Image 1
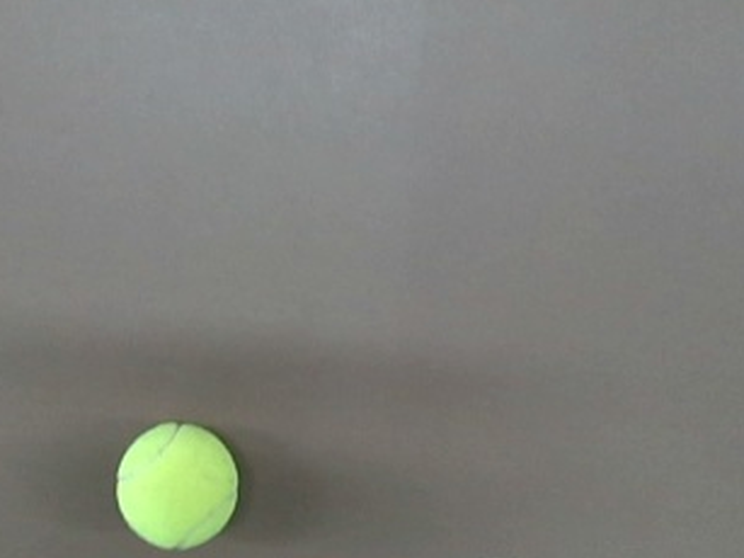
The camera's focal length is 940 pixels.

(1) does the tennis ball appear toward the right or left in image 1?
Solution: left
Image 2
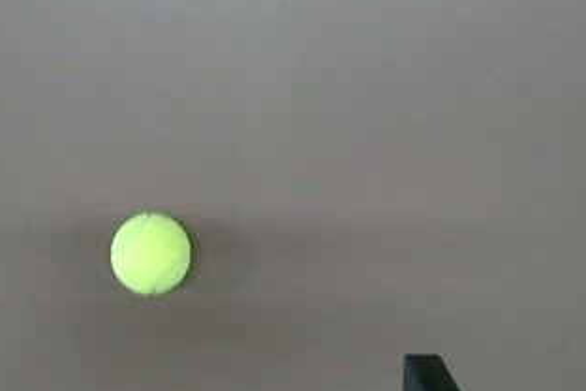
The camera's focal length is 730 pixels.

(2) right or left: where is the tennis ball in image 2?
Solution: left
